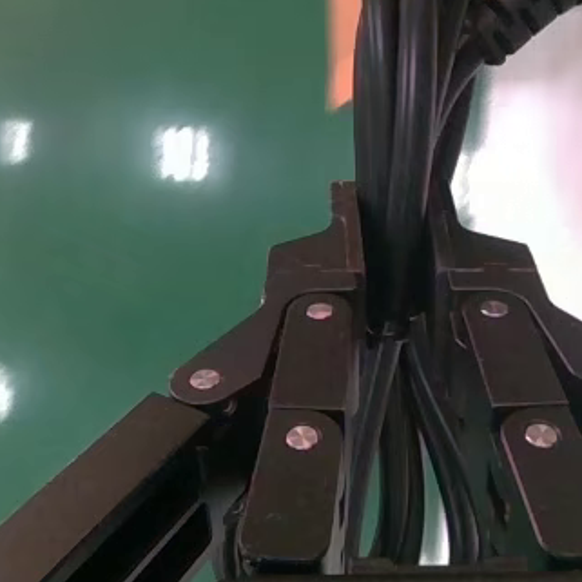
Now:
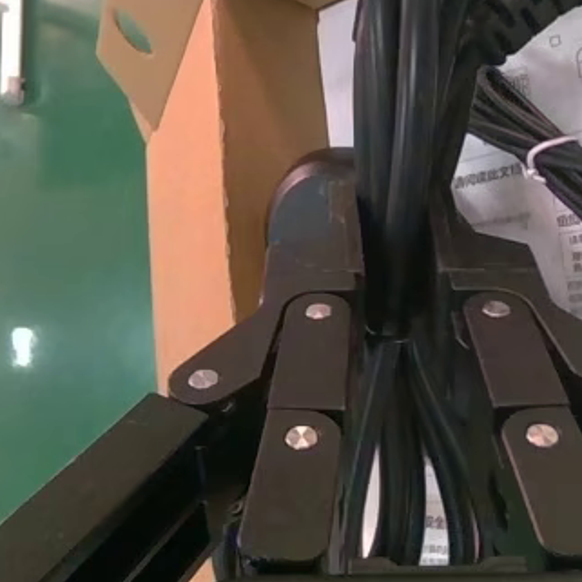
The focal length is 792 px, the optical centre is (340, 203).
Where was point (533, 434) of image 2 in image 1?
on the gripper
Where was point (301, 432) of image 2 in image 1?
on the gripper
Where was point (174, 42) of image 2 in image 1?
out of view
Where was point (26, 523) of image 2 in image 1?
on the gripper
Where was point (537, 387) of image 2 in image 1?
on the gripper
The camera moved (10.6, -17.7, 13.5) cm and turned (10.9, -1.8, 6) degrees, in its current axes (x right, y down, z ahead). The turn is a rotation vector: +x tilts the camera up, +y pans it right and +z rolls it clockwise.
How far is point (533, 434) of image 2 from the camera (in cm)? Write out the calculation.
In image 1: it moves with the camera, so can't triangulate
Depth ≈ 9.6 cm
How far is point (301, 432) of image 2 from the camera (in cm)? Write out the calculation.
In image 1: it moves with the camera, so can't triangulate
Depth ≈ 9.6 cm
